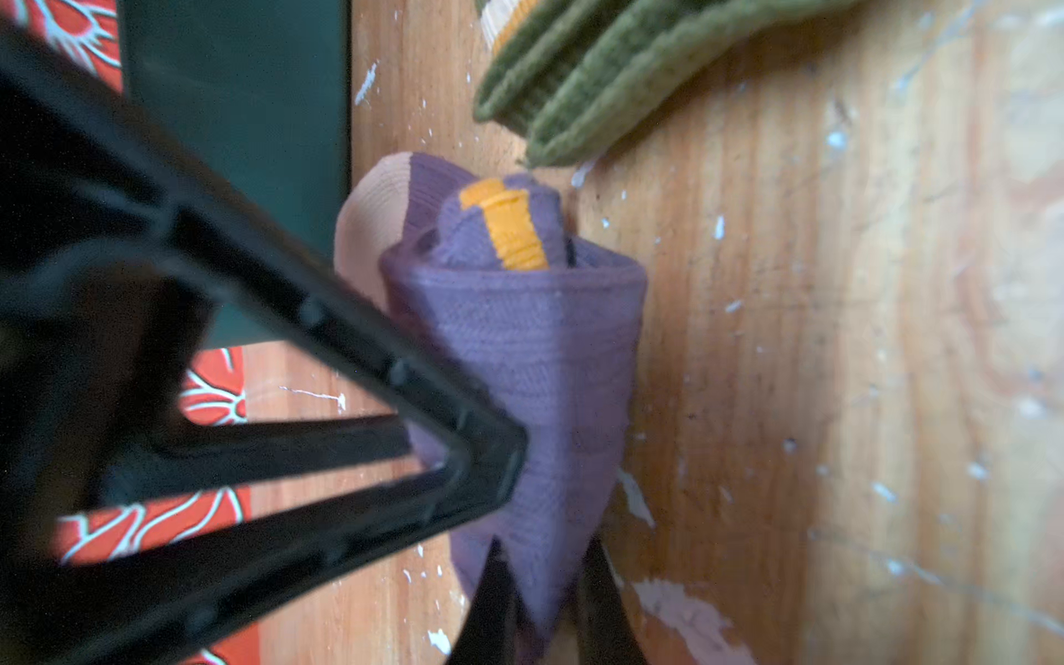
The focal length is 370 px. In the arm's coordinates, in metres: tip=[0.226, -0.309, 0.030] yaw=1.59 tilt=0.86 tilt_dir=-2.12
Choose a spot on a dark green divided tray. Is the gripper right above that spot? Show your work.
Dark green divided tray: at (234, 70)
Where the gripper would land: (582, 507)
Gap right in the image ≈ -0.149 m
Gap up in the image ≈ 0.151 m
Image right, in the arm's axes = (cos(yaw), sin(yaw)) = (cos(1.59), sin(1.59)) = (-0.019, 1.000)
Image up, in the arm's axes = (-sin(yaw), cos(yaw)) = (-1.000, -0.019)
Move = gap right × image right + gap up × image up = -0.149 × (-0.019, 1.000) + 0.151 × (-1.000, -0.019) = (-0.148, -0.152) m
New position = tip + move = (0.226, -0.309) + (-0.148, -0.152) = (0.078, -0.461) m
Distance to move = √((-0.148)² + (-0.152)²) = 0.212 m
Lined up (within 0.02 m)? 0.212 ≥ 0.02, so no
